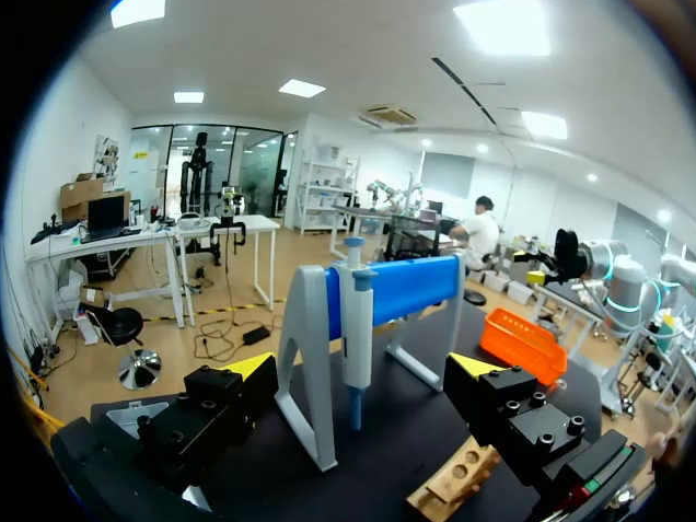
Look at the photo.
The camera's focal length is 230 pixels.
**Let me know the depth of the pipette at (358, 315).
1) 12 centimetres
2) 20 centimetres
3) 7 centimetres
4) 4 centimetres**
2

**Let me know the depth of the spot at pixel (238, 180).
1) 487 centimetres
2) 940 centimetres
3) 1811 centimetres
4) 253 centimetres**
1

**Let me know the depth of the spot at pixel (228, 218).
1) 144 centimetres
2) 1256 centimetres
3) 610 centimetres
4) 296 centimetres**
1

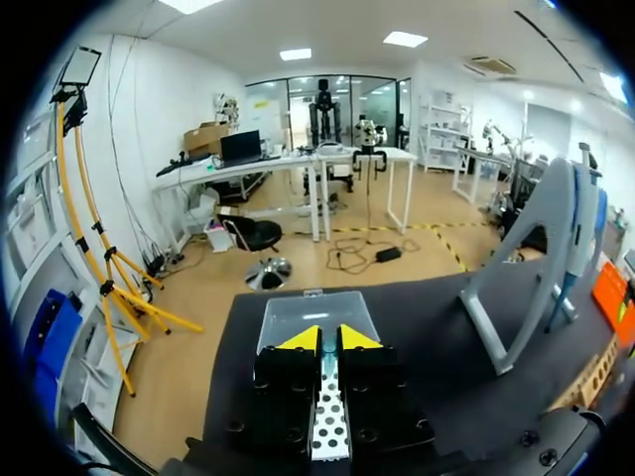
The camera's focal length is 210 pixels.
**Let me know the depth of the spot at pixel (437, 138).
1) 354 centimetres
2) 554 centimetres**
1

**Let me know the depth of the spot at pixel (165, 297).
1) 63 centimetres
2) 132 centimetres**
2

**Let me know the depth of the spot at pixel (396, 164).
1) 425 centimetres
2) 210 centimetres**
1

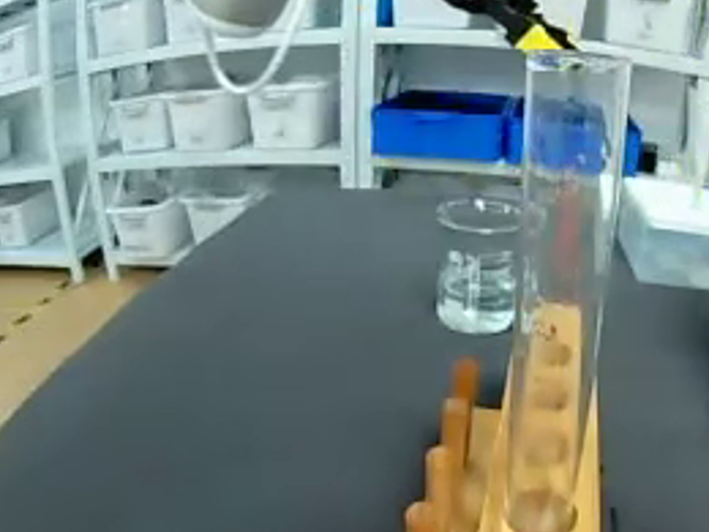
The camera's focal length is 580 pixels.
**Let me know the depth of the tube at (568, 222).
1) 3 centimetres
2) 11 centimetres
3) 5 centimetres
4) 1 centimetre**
2

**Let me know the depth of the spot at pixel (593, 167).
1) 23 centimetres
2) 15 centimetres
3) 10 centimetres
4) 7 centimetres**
3

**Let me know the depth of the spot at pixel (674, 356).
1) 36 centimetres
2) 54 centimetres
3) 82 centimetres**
1

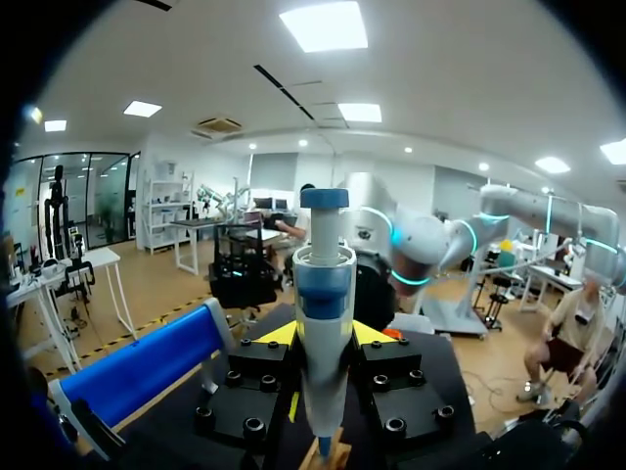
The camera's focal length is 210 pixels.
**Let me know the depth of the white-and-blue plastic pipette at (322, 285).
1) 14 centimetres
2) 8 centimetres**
2

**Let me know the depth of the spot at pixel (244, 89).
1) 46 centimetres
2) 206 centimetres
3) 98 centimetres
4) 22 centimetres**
2

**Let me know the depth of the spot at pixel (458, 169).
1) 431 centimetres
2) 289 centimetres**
1

